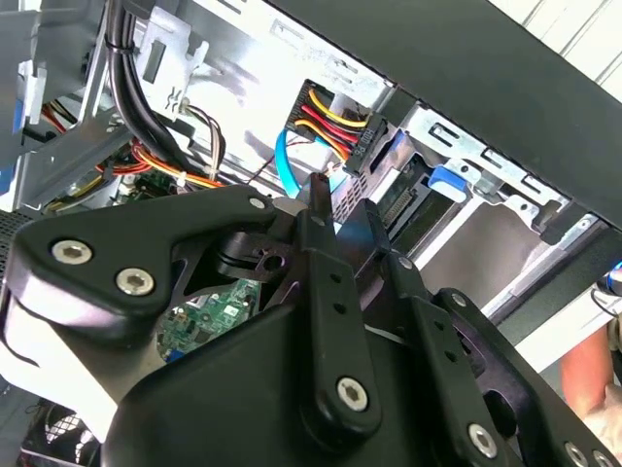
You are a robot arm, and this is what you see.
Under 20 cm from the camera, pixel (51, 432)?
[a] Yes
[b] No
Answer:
[b]
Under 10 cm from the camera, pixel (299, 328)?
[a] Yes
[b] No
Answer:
[a]
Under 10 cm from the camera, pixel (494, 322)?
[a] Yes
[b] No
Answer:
[b]
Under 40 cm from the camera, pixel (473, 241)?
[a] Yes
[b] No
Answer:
[a]
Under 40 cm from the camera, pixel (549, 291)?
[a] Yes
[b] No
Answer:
[a]
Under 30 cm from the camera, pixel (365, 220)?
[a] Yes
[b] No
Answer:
[a]
